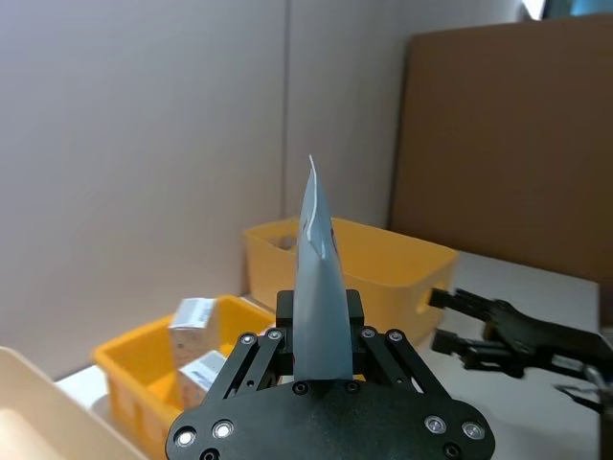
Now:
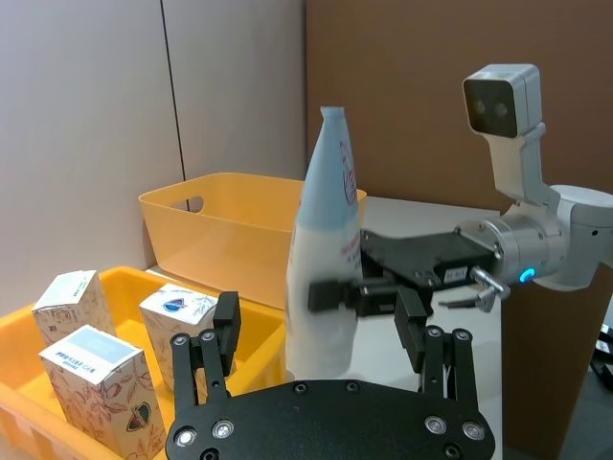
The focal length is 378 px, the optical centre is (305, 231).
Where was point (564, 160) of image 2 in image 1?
out of view
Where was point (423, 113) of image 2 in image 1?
[519, 173]
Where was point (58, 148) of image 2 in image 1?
[191, 186]
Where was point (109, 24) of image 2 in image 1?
[245, 85]
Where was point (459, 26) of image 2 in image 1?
[566, 91]
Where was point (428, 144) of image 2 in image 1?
[521, 204]
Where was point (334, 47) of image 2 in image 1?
[432, 102]
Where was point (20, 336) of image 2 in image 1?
[148, 346]
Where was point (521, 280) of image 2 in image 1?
out of view
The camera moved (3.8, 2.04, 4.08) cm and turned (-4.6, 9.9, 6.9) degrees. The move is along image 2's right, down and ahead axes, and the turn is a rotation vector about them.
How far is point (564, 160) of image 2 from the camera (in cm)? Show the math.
Match in image 1: out of view, so can't triangulate
Depth ≈ 74.3 cm
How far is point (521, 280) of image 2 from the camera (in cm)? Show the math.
Match in image 1: out of view, so can't triangulate
Depth ≈ 29.5 cm
